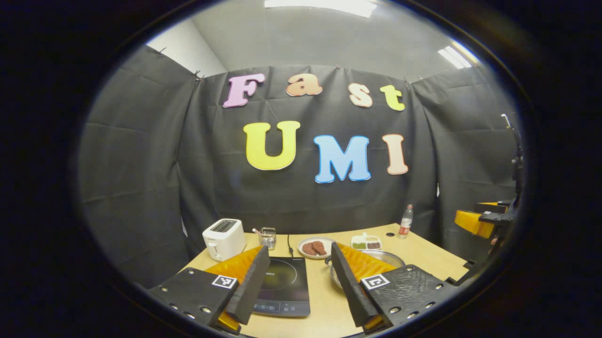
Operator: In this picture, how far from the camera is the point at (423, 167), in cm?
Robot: 92.1 cm
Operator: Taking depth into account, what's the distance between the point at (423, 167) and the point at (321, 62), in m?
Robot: 1.342 m
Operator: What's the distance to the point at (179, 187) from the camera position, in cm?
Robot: 83.2 cm
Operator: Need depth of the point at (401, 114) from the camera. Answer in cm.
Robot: 93.8 cm
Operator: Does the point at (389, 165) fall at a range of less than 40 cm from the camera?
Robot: no
